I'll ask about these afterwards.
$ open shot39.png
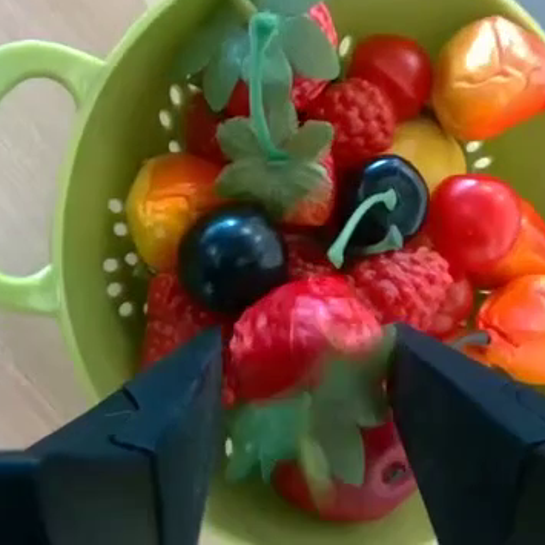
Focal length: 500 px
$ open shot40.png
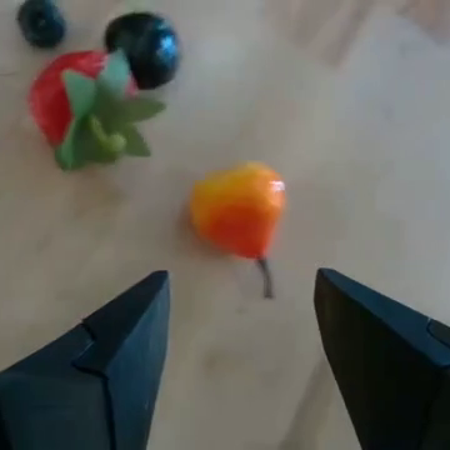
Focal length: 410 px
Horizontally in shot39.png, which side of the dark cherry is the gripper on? left
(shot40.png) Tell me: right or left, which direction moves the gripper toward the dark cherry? left
